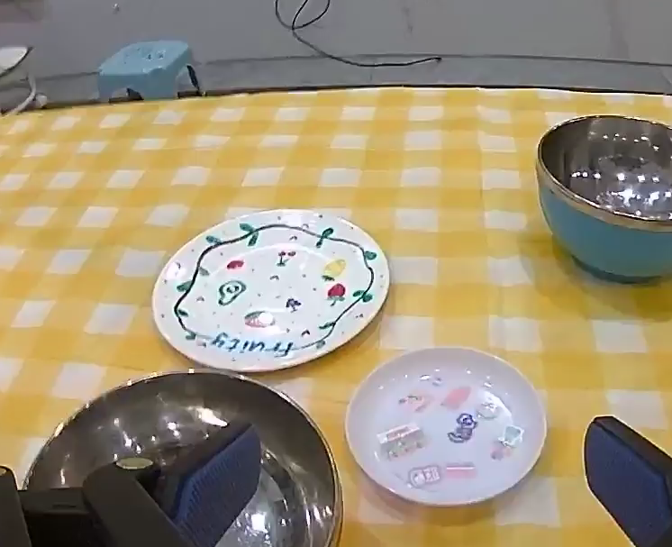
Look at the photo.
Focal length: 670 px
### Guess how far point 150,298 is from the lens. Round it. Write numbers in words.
forty-four centimetres

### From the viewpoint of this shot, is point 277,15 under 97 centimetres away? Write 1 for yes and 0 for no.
0

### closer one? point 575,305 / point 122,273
point 575,305

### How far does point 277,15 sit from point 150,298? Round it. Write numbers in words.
one hundred fifty-one centimetres

